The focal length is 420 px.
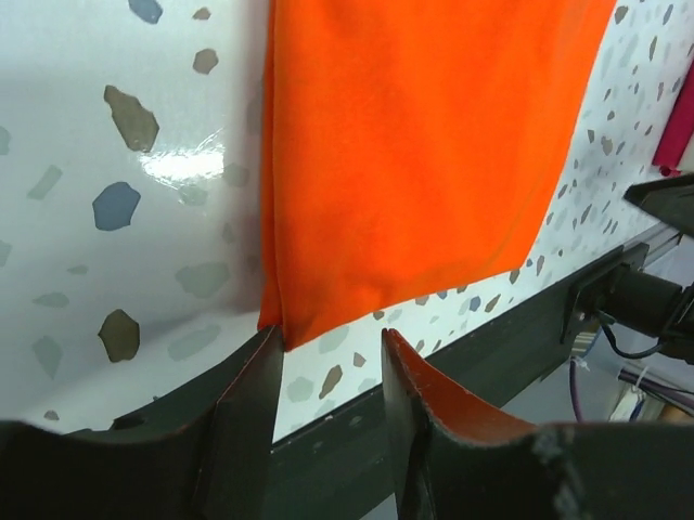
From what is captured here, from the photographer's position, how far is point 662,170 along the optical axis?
472mm

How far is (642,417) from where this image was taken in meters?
1.179

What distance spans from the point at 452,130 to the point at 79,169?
151 millimetres

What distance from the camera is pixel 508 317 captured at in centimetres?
34.3

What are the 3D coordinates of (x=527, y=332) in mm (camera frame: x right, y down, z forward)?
(157, 62, 380)

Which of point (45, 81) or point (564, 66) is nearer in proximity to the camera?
point (45, 81)

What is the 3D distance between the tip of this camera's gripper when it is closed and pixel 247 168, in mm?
65

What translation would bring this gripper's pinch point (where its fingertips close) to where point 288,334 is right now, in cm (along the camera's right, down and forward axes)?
(-1.7, 0.3, 1.8)

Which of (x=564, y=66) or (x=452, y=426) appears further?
(x=564, y=66)

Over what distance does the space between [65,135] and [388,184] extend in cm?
11.6

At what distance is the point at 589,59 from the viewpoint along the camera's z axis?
0.260 meters

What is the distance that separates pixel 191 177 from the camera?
0.451 feet

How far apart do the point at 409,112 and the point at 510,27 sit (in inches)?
2.97

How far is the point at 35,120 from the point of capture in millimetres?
106

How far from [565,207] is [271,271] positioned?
0.277 metres

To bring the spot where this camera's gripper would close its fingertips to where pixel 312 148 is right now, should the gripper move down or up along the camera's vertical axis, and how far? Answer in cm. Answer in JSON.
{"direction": "up", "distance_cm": 6.5}

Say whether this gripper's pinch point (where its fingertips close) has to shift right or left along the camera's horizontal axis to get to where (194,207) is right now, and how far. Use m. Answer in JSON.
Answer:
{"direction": "left", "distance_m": 0.045}

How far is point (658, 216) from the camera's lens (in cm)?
27.8

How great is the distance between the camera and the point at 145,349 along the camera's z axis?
0.149m

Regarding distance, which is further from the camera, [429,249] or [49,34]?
[429,249]

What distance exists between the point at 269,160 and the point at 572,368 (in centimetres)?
49.1

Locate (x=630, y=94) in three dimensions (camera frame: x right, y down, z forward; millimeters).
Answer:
(227, -139, 343)

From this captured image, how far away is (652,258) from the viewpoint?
23.02 inches

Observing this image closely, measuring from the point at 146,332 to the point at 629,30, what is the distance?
366mm

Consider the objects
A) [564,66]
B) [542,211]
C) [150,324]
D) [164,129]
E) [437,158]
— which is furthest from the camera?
[542,211]

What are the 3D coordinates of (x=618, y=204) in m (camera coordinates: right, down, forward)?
(0.269, -0.060, 0.426)

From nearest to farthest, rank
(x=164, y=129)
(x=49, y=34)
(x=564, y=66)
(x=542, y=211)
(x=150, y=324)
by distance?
(x=49, y=34), (x=164, y=129), (x=150, y=324), (x=564, y=66), (x=542, y=211)
